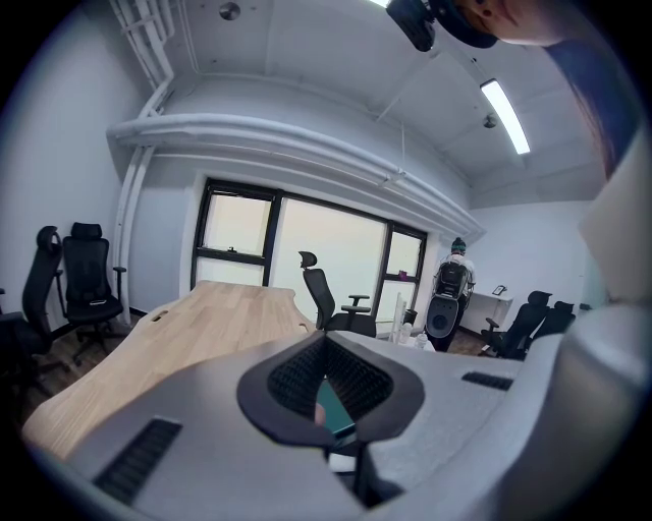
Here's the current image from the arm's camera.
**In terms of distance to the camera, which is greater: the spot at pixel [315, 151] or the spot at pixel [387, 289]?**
the spot at pixel [387, 289]

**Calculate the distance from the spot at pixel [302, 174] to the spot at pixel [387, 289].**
7 feet

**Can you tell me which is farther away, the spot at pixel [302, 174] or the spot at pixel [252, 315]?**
the spot at pixel [302, 174]

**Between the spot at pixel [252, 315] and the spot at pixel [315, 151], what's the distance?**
5 feet

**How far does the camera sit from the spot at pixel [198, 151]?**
4 feet

